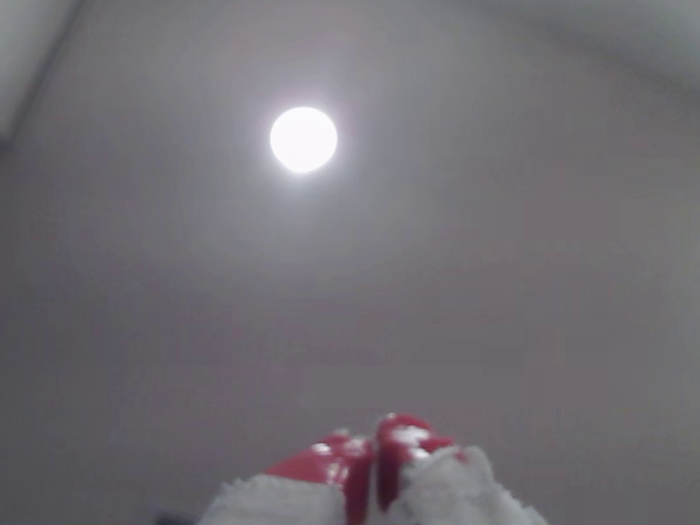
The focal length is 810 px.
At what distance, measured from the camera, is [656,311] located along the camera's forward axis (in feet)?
1.471

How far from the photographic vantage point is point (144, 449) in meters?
0.394

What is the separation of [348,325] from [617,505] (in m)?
0.190

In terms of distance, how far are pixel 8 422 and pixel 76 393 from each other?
0.042 m

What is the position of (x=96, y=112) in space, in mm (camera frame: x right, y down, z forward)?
(-139, -83, 420)

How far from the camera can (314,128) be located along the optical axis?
0.436m

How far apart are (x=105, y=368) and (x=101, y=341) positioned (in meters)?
0.014

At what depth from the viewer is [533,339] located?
433mm

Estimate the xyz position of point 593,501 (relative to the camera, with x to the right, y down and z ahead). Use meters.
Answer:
(0.141, 0.136, 0.421)

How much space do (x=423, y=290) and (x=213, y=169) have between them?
5.09 inches

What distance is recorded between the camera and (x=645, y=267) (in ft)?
1.483

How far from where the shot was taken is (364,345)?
1.375 ft

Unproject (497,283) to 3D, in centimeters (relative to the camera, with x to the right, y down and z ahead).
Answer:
(8.1, 1.2, 43.6)

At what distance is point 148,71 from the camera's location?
42.8 centimetres

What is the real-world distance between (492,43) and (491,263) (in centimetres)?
13.5

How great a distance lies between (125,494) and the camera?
38.9 cm

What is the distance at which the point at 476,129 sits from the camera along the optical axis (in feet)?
1.477

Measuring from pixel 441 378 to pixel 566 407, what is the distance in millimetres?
76
